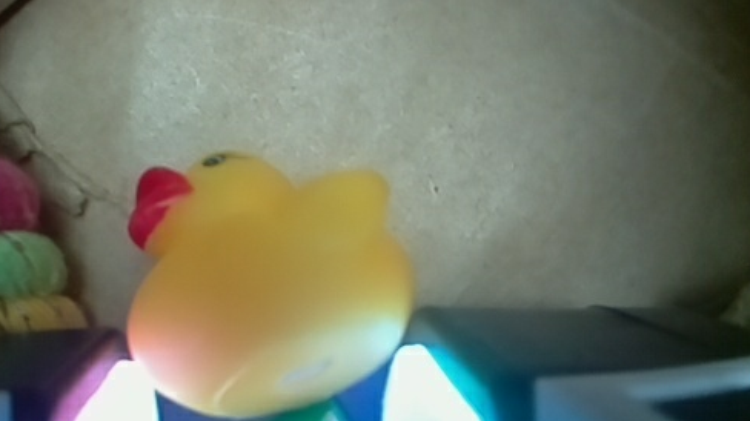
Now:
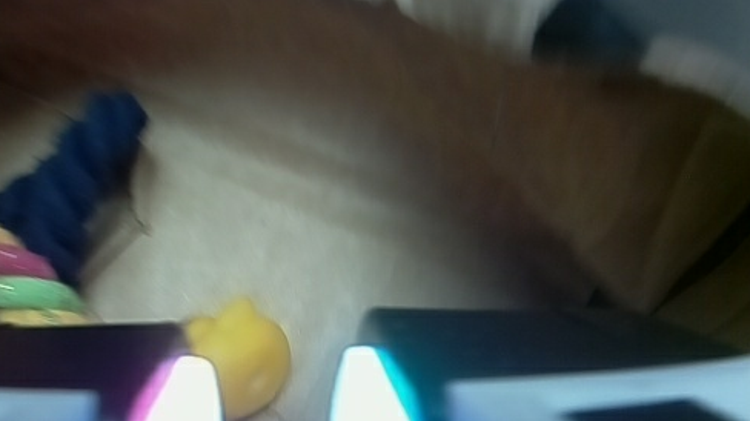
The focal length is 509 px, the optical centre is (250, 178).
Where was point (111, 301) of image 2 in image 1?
[42, 74]
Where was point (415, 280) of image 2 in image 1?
[703, 116]
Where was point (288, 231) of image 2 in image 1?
out of view
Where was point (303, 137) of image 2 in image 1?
out of view
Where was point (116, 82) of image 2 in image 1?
out of view
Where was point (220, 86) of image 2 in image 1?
out of view
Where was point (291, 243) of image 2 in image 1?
out of view
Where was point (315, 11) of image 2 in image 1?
out of view
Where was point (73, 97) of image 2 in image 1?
out of view
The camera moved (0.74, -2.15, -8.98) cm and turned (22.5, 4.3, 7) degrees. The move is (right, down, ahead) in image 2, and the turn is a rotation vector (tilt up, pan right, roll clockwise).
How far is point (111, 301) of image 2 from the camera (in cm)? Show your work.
In image 1: (42, 74)
Lens distortion: small
Without the rotation = (42, 74) rotated by (-22.5, -4.3, -7) degrees = (-5, 306)
Shift in x = -5 - 111 = -116 px
Pixels from centre = -5 - 250 = -255 px
Depth = (focal length * move right - pixels from centre * move ahead) / shift = (509 * 0.74 - (-255) * (-8.98)) / (-116) = (376.66 - 2289.9) / (-116) = -1913.24 / (-116) = 16.5 cm
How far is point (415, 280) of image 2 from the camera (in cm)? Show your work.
In image 1: (703, 116)
Lens distortion: too large to triangulate
Depth: about 16.4 cm
